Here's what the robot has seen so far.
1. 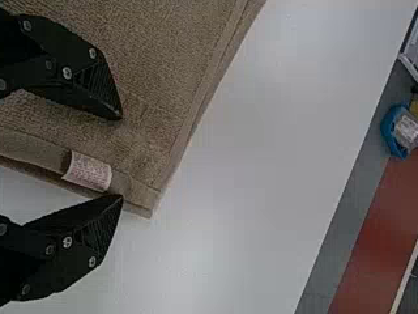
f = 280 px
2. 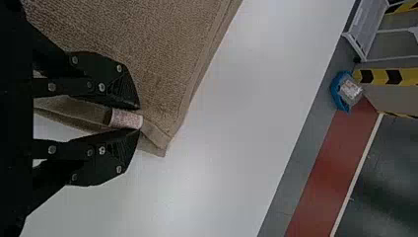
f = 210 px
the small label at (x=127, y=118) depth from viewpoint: 18 cm
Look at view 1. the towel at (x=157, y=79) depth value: 20 cm
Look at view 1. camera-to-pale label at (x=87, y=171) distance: 18 cm
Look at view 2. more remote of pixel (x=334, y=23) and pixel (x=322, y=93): pixel (x=322, y=93)
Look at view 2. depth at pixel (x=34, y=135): 17 cm
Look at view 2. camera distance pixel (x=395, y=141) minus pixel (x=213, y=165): 249 cm
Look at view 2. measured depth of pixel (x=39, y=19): 15 cm
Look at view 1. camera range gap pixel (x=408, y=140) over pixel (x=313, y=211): 136 cm
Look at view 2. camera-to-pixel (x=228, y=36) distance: 25 cm
